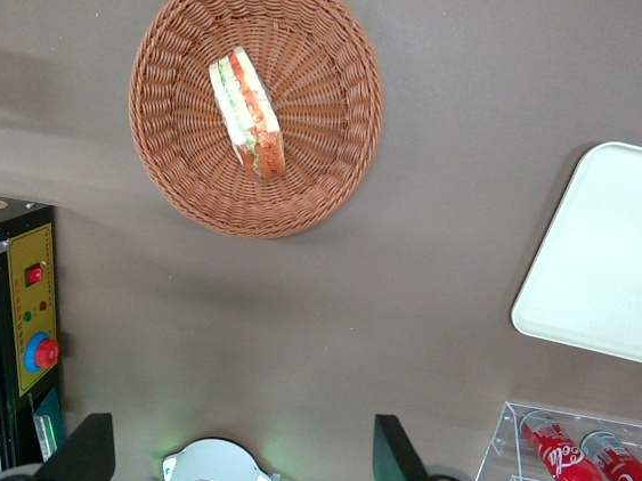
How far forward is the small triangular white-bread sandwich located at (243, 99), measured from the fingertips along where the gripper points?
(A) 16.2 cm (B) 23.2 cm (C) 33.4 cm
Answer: C
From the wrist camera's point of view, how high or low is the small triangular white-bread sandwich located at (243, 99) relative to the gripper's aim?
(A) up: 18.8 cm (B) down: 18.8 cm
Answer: A
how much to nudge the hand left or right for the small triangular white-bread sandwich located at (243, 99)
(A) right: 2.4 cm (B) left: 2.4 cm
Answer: B
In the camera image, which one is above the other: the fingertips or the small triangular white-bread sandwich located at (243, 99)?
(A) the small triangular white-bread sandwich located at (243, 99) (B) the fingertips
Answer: A
